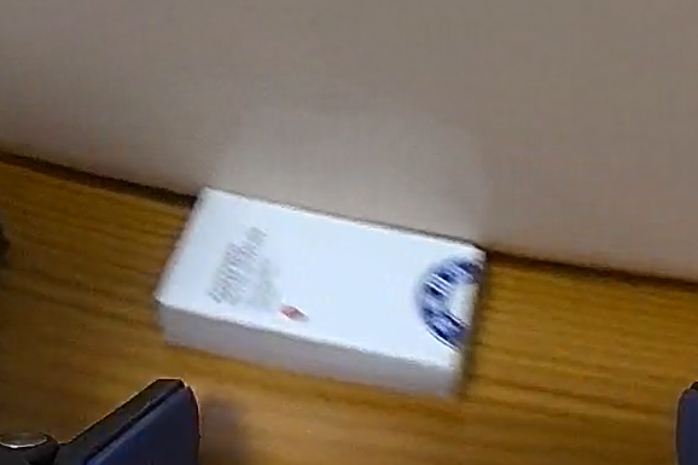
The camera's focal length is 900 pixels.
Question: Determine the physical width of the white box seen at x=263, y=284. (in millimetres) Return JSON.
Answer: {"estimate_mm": 32}

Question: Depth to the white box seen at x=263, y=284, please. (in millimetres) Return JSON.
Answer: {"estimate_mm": 171}

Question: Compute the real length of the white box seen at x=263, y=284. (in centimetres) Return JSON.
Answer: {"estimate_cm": 6.0}

